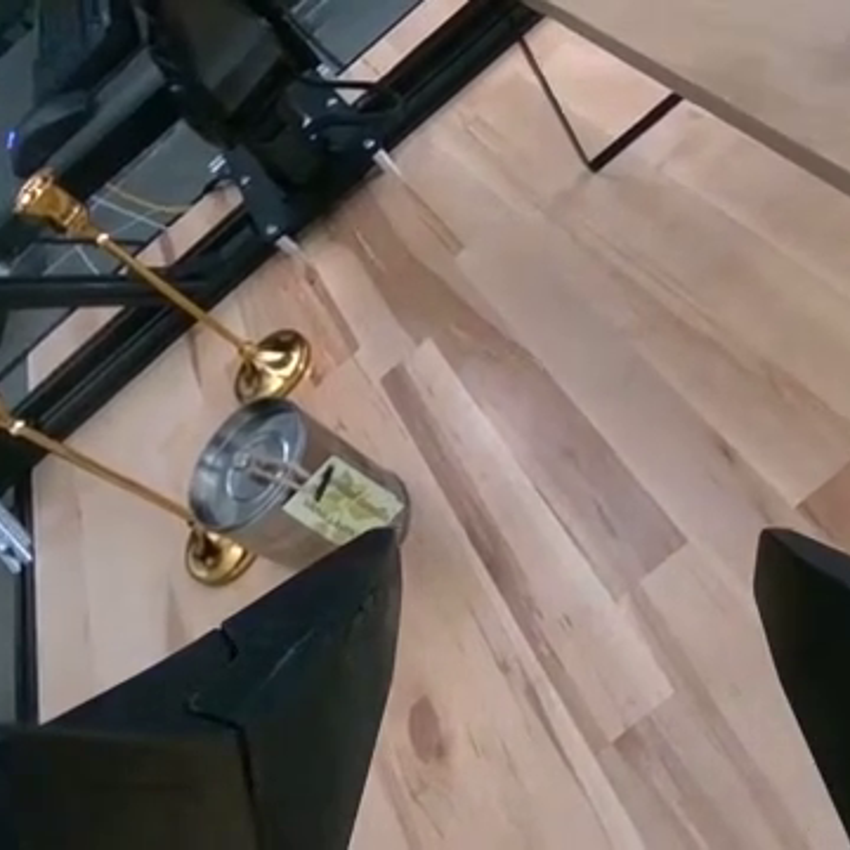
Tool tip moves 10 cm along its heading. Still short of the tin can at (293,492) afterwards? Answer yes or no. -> Yes.
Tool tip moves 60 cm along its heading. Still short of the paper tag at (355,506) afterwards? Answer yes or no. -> No.
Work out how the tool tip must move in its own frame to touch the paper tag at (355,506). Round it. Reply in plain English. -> You'd move 9 cm to the left, 11 cm down and 24 cm forward.
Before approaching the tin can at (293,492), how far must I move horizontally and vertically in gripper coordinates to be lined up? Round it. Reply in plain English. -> The alignment correction needed for the tin can at (293,492) in the gripper's frame is 12 cm to the left and 10 cm down.
